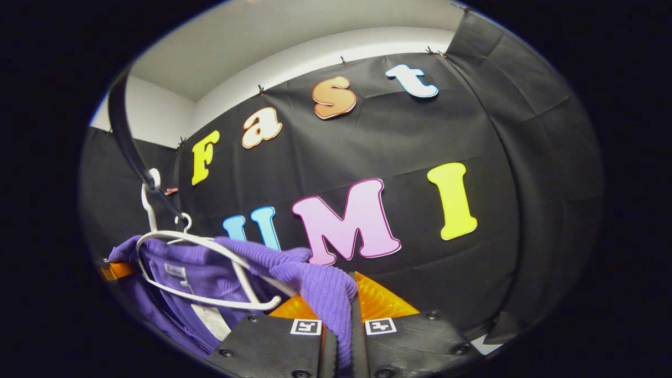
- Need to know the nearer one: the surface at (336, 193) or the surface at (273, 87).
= surface at (336, 193)
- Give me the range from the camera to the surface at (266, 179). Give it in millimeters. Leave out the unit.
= 681
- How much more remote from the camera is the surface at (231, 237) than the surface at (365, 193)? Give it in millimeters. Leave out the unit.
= 127
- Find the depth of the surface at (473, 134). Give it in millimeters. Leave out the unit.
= 494
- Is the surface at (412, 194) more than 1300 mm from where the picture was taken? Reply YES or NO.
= NO
